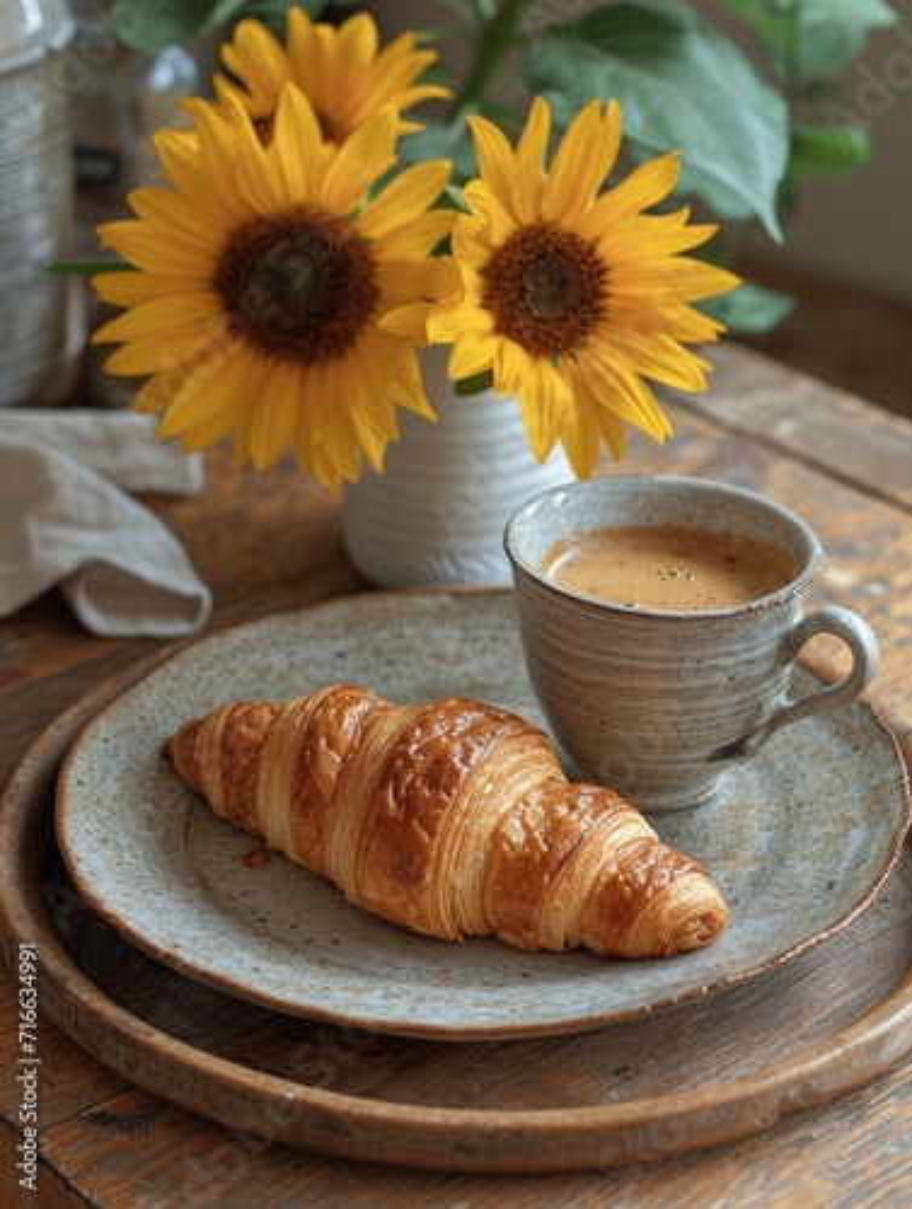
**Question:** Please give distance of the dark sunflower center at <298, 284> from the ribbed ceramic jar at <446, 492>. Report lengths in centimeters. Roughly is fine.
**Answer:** Straight line: 12 cm.

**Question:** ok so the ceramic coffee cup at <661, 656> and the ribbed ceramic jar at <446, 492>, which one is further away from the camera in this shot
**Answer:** The ribbed ceramic jar is the farther one.

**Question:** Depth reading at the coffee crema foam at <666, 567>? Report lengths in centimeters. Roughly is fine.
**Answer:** Depth: 87 cm.

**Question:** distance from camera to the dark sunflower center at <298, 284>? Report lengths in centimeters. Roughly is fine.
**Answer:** It's 89 cm away.

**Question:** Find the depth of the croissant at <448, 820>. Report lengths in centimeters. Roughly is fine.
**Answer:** 80 cm or so.

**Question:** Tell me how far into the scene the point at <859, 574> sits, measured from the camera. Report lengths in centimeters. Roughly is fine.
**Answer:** About 103 cm.

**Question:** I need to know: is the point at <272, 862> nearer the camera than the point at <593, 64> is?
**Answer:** yes

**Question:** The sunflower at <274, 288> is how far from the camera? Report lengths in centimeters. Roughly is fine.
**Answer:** Looks like 89 cm.

